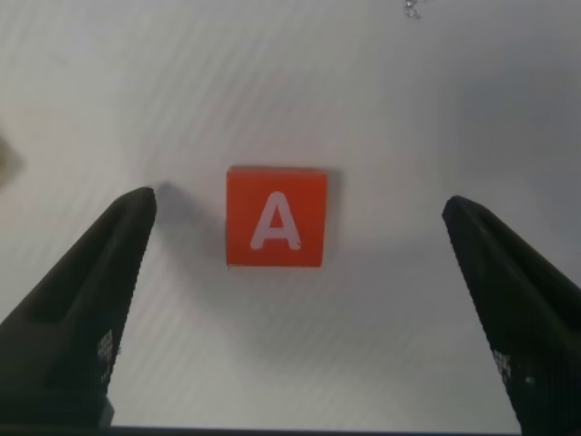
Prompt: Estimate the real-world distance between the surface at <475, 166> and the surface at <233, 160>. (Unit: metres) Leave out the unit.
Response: 0.079

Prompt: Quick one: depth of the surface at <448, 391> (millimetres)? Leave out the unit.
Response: 152

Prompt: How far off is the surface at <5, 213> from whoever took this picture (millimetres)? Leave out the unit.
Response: 122

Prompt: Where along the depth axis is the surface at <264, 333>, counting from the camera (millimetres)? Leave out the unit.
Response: 139

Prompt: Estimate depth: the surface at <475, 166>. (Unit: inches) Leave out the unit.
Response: 5.2

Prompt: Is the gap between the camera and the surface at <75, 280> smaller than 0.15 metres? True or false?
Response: True.

